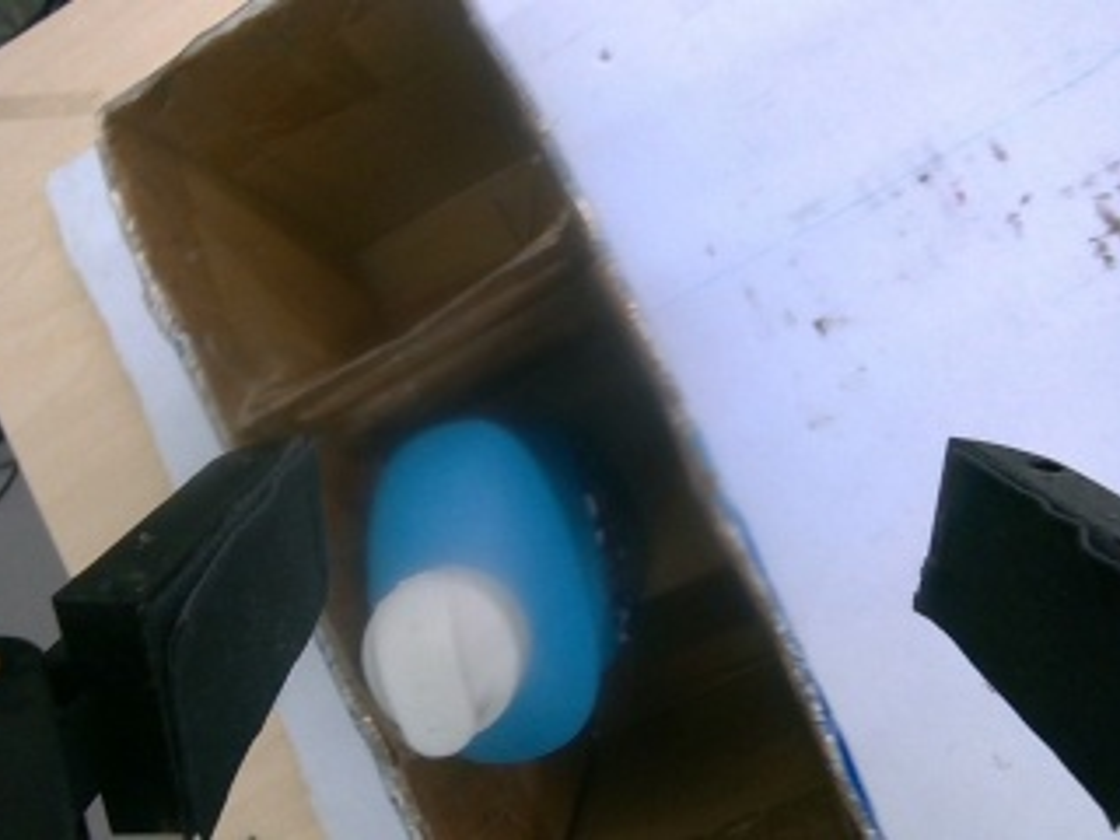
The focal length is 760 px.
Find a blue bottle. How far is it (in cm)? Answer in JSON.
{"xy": [488, 579], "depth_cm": 15.7}
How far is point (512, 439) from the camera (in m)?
0.19
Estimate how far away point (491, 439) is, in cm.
18.6
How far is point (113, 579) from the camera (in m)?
0.06
